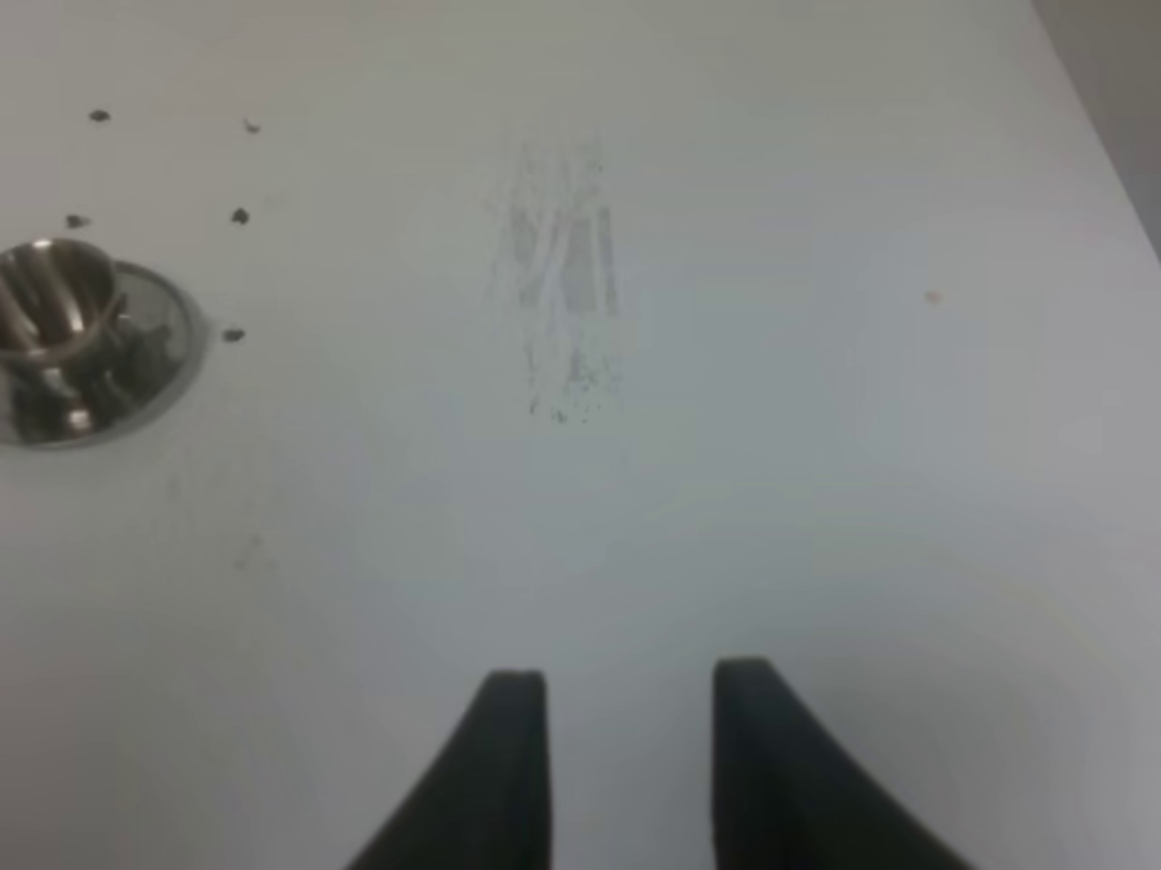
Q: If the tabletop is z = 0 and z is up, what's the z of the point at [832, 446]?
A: 0.0 cm
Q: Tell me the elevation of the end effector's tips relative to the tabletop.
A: 22.9 cm
